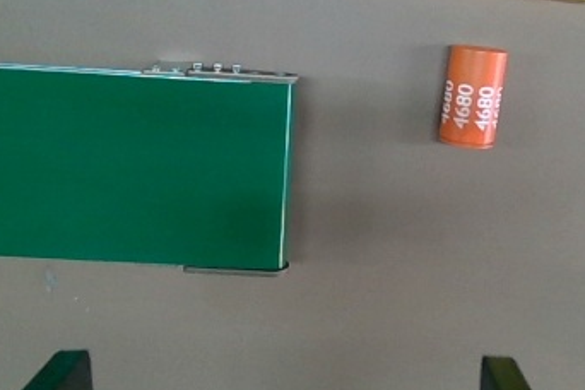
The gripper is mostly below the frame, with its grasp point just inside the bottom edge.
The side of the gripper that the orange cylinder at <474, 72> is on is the right.
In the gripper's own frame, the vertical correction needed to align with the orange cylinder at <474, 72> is 6 cm up.
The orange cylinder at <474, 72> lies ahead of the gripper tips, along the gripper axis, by 38 cm.
